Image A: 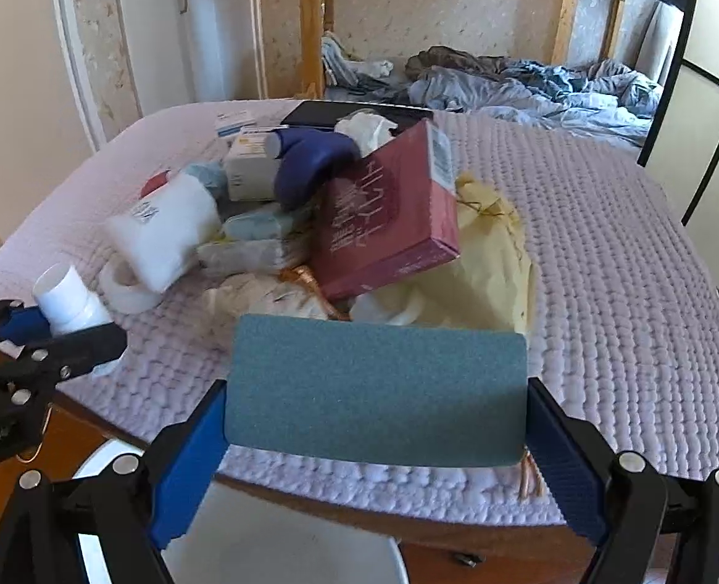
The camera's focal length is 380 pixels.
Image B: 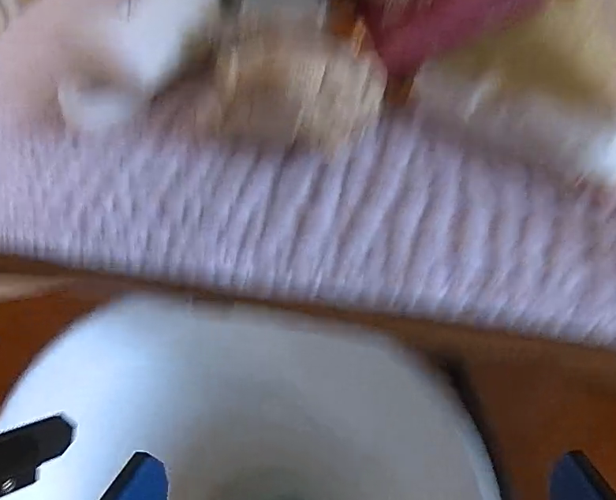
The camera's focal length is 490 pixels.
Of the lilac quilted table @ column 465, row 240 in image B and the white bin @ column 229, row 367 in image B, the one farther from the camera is the white bin.
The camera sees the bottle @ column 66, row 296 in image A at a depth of 0.129 m.
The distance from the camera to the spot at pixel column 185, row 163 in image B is 0.178 m.
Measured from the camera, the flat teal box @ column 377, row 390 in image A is 0.104 m away.
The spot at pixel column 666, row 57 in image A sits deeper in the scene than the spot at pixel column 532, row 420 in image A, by 1.533 m.
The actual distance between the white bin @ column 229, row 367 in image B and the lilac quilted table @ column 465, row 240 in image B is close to 0.200 m.
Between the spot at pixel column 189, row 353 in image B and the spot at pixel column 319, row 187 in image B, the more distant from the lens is the spot at pixel column 189, row 353 in image B.
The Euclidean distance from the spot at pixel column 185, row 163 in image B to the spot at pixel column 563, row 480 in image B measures 0.160 m.
